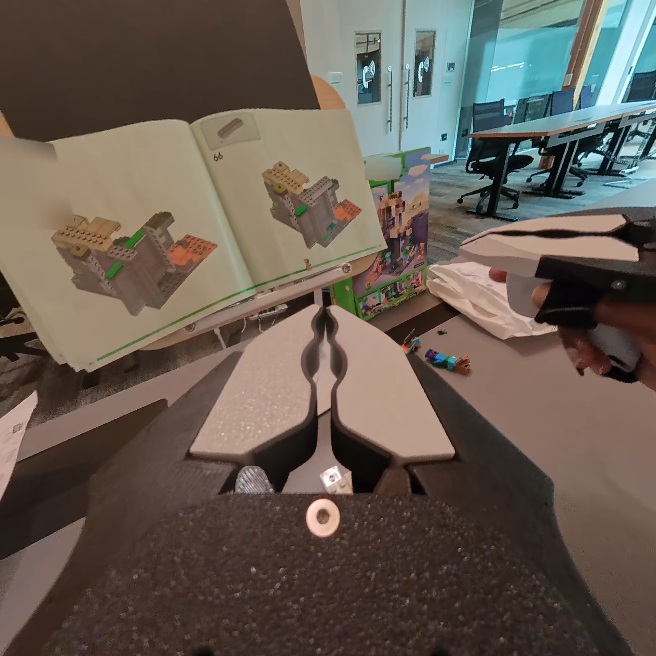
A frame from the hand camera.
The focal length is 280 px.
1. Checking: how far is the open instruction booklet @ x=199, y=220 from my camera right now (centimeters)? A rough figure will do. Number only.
26
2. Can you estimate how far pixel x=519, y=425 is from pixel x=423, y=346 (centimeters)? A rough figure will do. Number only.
17
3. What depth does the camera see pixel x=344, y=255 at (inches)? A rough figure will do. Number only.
13
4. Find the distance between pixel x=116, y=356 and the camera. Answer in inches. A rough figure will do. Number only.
10
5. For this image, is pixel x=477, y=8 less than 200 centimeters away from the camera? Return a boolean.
false
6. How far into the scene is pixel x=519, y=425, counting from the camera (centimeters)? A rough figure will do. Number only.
33
